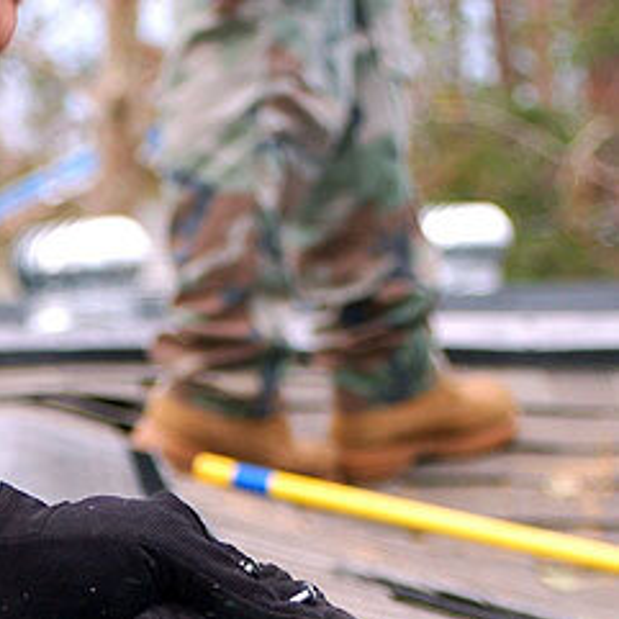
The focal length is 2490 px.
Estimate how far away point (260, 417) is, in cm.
327.1
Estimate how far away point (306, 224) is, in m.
3.367
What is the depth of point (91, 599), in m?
1.620
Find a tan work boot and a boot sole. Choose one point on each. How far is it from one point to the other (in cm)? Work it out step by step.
Tan work boot: pixel (224, 435), depth ~ 324.8 cm
Boot sole: pixel (422, 450), depth ~ 340.0 cm
Gap across the image ~ 28.2 cm
Depth gap = 340.0 - 324.8 = 15.2 cm
Total distance = sqrt(gap across the image**2 + depth gap**2) = sqrt(28.2**2 + 15.2**2) = 32.0 cm
